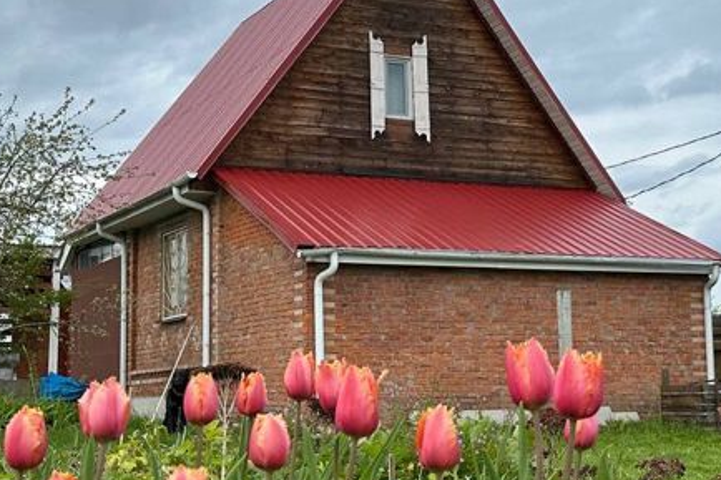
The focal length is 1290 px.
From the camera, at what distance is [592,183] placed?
20030 mm

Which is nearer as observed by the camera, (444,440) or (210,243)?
(444,440)

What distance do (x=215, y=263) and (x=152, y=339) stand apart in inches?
116

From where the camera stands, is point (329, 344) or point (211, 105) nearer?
point (329, 344)

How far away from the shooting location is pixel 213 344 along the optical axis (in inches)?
699

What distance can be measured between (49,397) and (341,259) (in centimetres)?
638

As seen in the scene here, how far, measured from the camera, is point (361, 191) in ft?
58.1

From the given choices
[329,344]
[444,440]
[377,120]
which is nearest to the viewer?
[444,440]

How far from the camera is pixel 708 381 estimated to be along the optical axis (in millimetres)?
17762

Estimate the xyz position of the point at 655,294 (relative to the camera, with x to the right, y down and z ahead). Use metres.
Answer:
(4.09, 0.76, 17.83)

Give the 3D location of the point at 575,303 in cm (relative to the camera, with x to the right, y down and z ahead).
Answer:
(287, 84, 1714)

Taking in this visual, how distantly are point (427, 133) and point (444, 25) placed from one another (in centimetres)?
170

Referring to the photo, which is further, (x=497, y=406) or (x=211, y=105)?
(x=211, y=105)

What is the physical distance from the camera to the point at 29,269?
1883cm

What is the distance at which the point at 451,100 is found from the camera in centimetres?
1911

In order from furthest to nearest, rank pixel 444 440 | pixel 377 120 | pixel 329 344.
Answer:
pixel 377 120 > pixel 329 344 > pixel 444 440

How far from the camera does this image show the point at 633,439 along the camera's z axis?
1457 centimetres

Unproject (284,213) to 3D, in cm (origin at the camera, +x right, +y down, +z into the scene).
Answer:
(-93, -33, 1587)

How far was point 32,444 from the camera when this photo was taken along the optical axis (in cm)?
213

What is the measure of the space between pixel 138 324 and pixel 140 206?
7.74ft

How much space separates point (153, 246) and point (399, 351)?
5893mm

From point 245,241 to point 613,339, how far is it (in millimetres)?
5156

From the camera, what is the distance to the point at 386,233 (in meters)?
15.9
